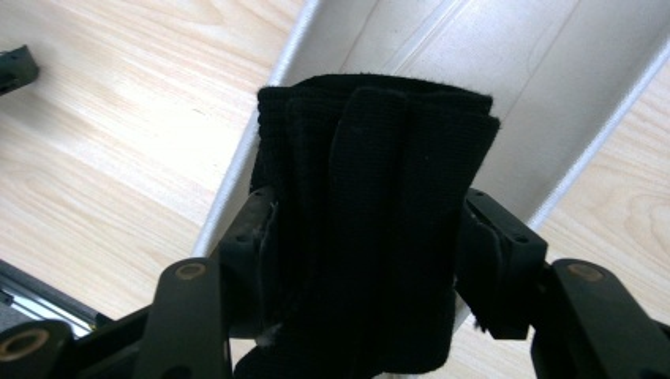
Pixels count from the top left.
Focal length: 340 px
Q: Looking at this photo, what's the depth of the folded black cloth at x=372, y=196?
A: approx. 3.4 inches
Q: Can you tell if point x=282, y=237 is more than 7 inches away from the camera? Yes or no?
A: no
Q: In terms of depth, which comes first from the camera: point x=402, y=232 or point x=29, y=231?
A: point x=402, y=232
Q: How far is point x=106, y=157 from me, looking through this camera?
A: approx. 9.5 inches
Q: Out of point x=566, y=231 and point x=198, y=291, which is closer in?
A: point x=198, y=291
